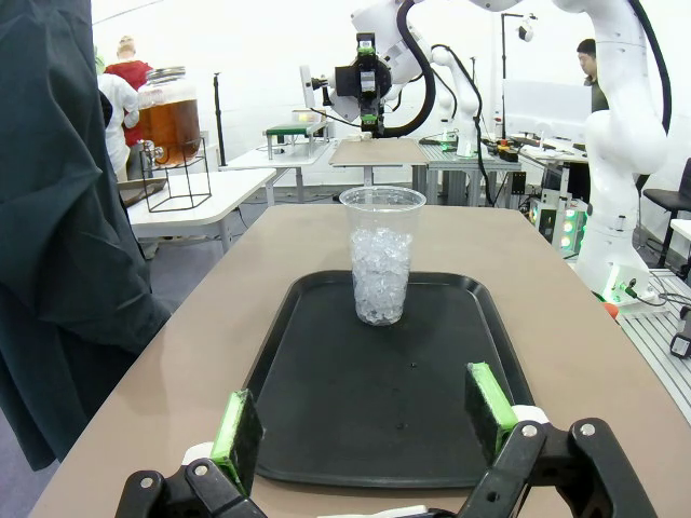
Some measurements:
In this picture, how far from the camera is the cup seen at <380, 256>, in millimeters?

405

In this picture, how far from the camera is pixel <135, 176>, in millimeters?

2632

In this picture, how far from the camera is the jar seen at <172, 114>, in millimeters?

851

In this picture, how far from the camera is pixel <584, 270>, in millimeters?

734

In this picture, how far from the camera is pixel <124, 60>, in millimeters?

2211

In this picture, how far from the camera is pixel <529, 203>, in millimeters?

2480

